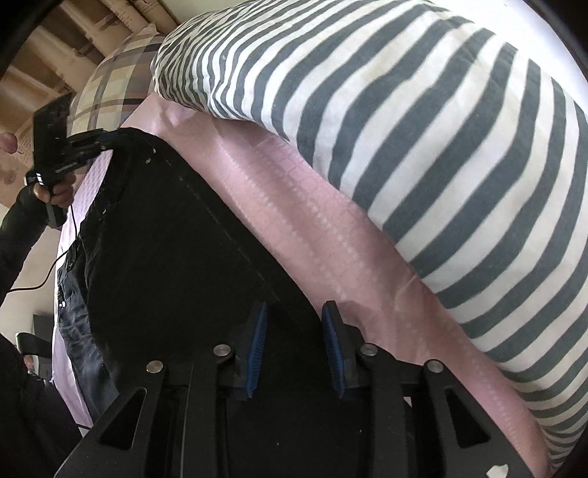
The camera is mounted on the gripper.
Q1. How far from the camera would you say the point at column 282, row 144 is? In centimetres, please. Roughly is fine.
A1. About 16 cm

Q2. What's the camera's distance to the point at column 377, row 264? In centimetres, please. Roughly is fine.
A2. About 12 cm

Q3. Which object, the point at column 285, row 298 or the point at column 352, row 398, has more distance to the camera?
A3. The point at column 285, row 298

Q4. How far from the camera would you say the point at column 446, row 230 is? In centimetres, please. Roughly is fine.
A4. About 7 cm

Q5. Roughly how far is the point at column 352, row 398 from the point at column 223, row 102 in the actual scene? In centimetres, please. Roughly is fine.
A5. About 18 cm

Q6. Where along the depth axis is the point at column 223, row 102, counting from the camera? In centimetres, please. Roughly is fine.
A6. About 13 cm

